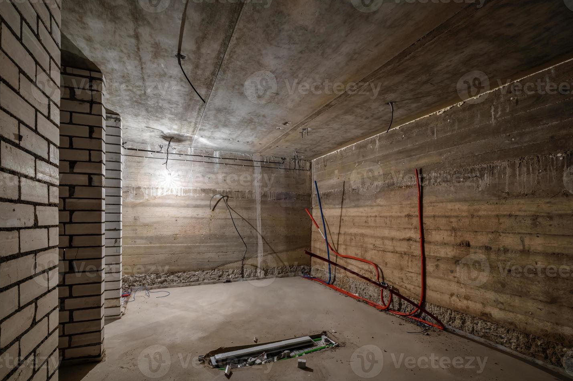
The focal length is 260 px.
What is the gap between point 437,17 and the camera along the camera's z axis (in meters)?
1.57

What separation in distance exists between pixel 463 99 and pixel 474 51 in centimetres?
95

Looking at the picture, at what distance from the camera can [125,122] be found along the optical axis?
345cm

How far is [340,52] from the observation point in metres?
1.92

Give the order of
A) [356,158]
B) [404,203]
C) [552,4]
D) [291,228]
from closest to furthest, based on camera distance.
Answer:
[552,4] → [404,203] → [356,158] → [291,228]

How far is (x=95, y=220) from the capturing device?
6.93 ft

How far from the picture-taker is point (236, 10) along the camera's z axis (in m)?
1.55

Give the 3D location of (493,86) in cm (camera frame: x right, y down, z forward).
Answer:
(194, -98, 241)

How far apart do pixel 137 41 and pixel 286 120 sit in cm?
179

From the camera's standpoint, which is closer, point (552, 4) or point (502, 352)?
point (552, 4)

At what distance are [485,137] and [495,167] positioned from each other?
1.05 feet

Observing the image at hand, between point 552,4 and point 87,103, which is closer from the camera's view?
point 552,4

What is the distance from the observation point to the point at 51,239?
1133mm

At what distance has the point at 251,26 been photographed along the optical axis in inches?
65.3

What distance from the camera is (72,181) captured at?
6.74ft

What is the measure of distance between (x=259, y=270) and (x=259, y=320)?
2.04 meters

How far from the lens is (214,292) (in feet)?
13.6

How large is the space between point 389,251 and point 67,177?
358 centimetres

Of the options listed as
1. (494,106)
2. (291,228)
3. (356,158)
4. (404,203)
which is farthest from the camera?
(291,228)

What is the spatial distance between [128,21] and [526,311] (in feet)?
12.2

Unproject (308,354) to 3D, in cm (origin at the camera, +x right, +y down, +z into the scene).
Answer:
(19, 147, 229)

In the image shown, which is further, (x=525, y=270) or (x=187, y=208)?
(x=187, y=208)

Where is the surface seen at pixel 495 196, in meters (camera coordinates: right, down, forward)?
(1.98, 0.06, 2.42)
